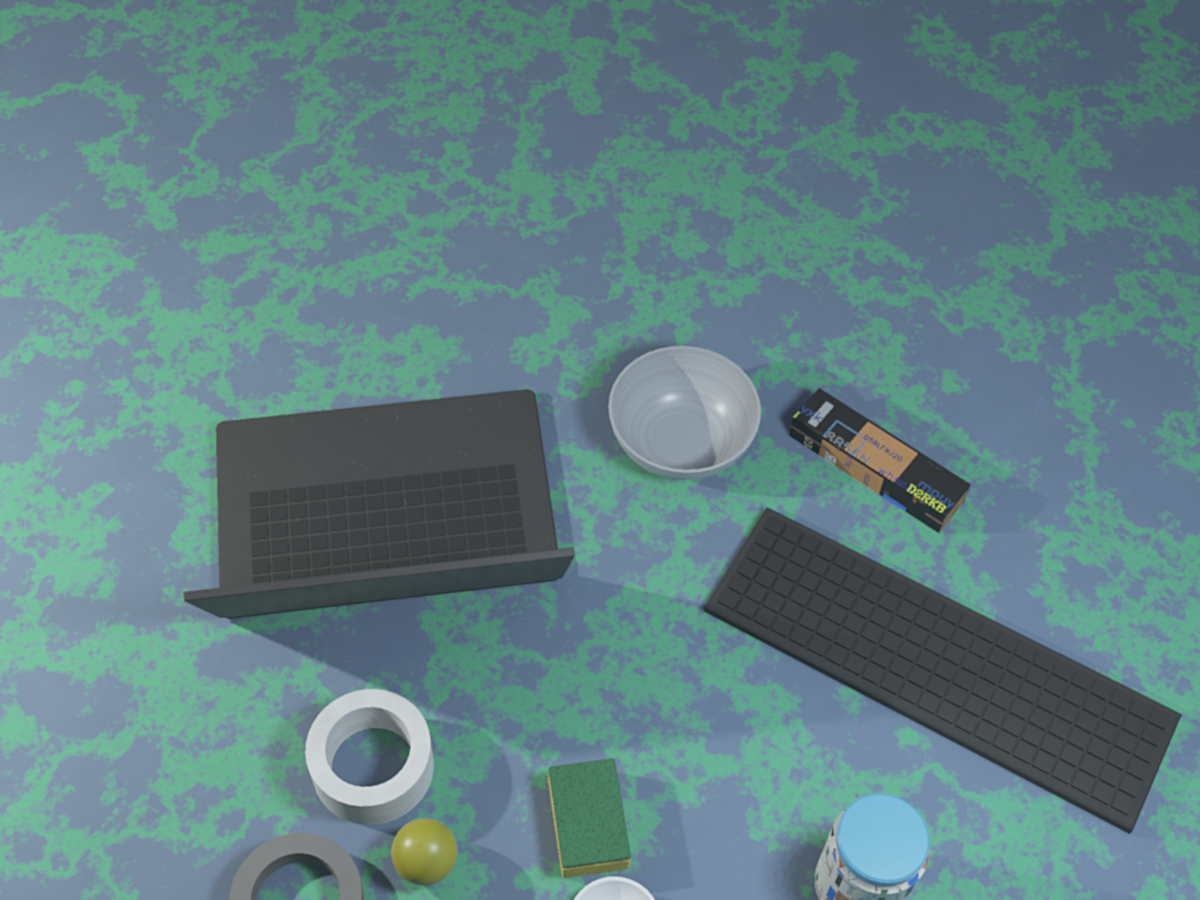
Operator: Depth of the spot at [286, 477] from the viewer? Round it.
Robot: roughly 166 cm
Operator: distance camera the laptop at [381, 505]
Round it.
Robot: roughly 164 cm
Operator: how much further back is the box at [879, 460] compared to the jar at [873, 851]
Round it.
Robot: roughly 31 cm
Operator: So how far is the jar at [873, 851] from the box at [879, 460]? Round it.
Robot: roughly 44 cm
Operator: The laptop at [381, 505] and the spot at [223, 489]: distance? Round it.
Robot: roughly 16 cm
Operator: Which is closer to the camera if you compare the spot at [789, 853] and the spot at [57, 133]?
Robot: the spot at [789, 853]
